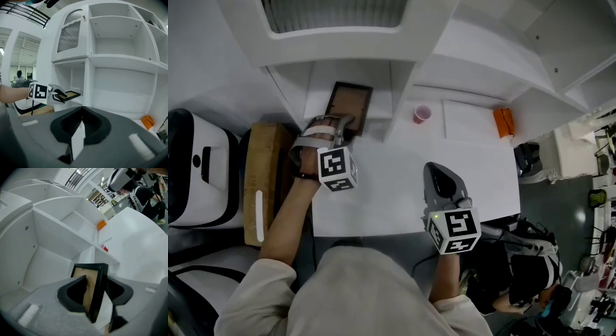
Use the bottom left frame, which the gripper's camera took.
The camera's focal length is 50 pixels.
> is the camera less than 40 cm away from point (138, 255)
Yes
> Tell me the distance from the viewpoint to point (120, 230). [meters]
Approx. 0.382 m
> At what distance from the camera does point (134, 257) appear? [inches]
Approx. 8.0 in
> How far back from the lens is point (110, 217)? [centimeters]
Approx. 101.5 cm
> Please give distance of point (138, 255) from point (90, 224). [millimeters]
Approx. 750 mm
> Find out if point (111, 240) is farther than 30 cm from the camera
Yes
